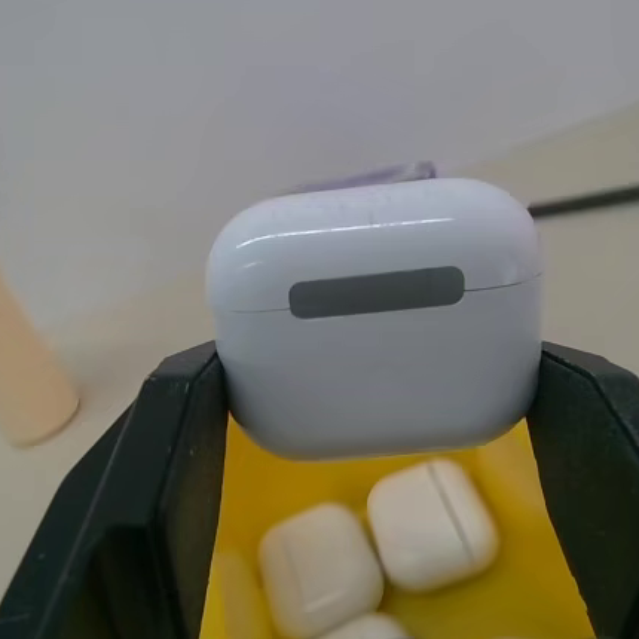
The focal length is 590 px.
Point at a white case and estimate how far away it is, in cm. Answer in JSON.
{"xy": [376, 308], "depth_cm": 8.3}
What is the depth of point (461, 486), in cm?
21.0
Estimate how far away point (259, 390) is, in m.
0.089
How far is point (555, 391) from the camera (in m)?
0.085
